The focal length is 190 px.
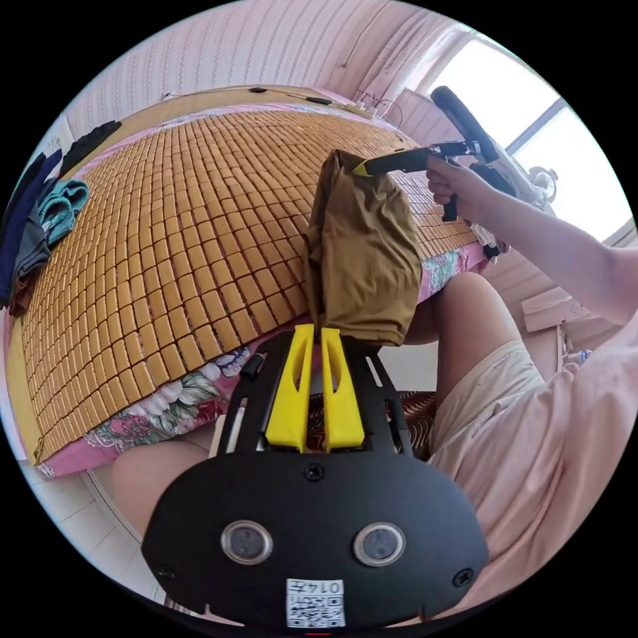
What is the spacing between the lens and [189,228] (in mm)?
203

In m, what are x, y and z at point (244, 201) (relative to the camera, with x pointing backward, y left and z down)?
(-0.239, 0.122, -0.193)

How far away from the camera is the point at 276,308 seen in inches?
8.65

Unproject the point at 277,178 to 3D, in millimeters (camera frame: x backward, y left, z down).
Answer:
(-273, 84, -266)

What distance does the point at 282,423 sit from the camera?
0.209ft

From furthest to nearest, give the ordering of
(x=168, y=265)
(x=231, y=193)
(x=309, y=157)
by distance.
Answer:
(x=309, y=157), (x=231, y=193), (x=168, y=265)

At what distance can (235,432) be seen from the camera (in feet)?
0.196

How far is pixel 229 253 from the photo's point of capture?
21.5 cm

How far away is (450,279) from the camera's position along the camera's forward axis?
0.374 meters

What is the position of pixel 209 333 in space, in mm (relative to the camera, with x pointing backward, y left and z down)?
(-187, 128, 10)

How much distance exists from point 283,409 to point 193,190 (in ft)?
1.176

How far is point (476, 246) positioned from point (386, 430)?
0.690 meters

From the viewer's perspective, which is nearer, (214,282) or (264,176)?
(214,282)

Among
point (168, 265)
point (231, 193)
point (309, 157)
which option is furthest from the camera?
point (309, 157)

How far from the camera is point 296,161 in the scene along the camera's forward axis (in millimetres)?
310

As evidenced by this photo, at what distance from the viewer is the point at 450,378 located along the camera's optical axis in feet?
0.936

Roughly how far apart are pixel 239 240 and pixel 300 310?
12.8cm

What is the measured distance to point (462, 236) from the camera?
0.432 metres

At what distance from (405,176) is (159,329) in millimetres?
710

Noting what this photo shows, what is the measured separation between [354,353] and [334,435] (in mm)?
47

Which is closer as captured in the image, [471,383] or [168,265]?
[168,265]

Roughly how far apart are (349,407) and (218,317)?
0.606ft
